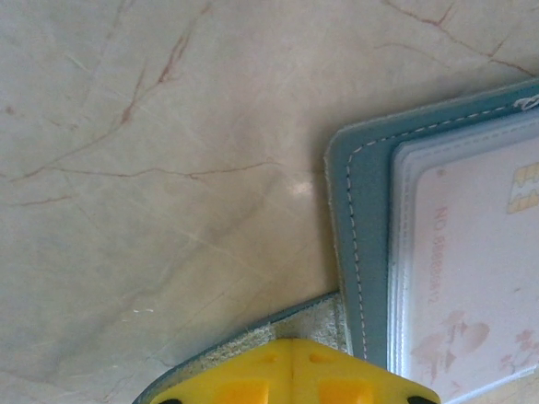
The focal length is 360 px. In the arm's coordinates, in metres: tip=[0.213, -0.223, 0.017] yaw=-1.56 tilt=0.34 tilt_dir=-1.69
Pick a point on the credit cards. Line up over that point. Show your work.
Credit cards: at (488, 267)
Spot straight below the gripper: (288, 350)
Error right in the picture ≈ 0.046 m
Error up in the picture ≈ 0.024 m
Picture right, in the arm's axes = (cos(yaw), sin(yaw)) = (cos(-1.56), sin(-1.56)) = (0.011, -1.000)
Picture up, in the arm's axes = (-sin(yaw), cos(yaw)) = (1.000, 0.011)
Move = error right · picture right + error up · picture up = 0.046 · (0.011, -1.000) + 0.024 · (1.000, 0.011) = (0.025, -0.046) m
Target = tip + move = (0.213, -0.223) + (0.025, -0.046) = (0.238, -0.269) m
Length of the move = √(0.025² + (-0.046)²) = 0.052 m
Already lined up (within 0.02 m)? 0.052 ≥ 0.02, so no
